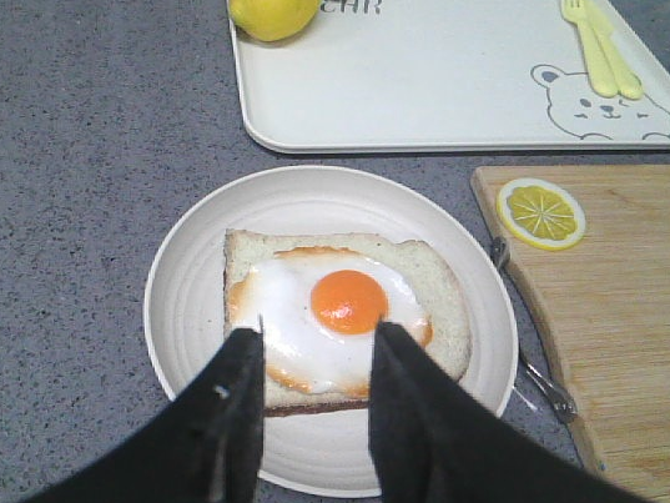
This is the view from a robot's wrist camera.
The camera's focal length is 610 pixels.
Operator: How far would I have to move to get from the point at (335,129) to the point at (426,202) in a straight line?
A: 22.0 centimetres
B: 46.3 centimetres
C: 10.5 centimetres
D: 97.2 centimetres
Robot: C
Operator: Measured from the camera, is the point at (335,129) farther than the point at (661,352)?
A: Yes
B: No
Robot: A
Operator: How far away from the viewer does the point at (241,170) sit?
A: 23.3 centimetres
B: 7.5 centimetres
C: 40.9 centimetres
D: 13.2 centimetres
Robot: C
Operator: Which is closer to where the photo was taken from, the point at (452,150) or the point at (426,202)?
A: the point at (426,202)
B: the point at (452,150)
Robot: A
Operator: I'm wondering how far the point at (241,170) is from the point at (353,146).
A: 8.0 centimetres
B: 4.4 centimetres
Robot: A
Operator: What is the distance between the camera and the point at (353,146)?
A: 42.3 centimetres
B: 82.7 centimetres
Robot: A
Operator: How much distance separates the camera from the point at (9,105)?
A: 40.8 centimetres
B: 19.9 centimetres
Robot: A
